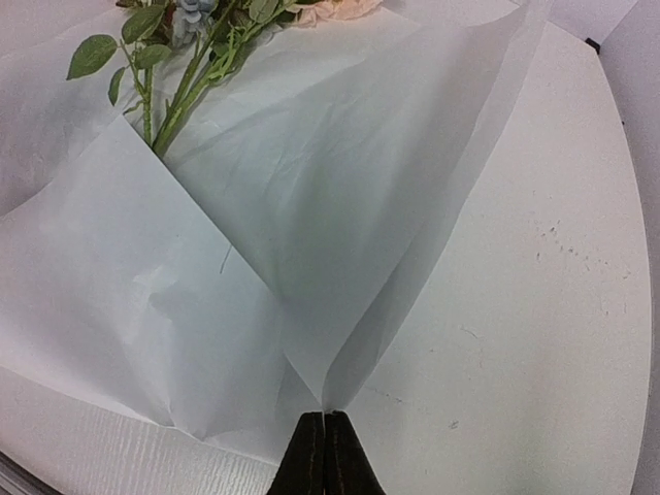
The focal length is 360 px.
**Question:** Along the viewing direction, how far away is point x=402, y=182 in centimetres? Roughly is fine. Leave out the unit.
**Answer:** 26

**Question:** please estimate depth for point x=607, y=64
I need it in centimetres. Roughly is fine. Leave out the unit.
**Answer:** 40

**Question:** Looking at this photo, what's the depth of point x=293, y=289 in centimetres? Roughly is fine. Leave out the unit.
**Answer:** 22

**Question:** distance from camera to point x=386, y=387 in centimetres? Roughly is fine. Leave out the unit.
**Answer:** 21

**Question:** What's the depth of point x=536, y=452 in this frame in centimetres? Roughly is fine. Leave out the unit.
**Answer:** 20

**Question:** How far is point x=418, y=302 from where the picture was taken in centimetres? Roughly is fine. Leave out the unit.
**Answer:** 23

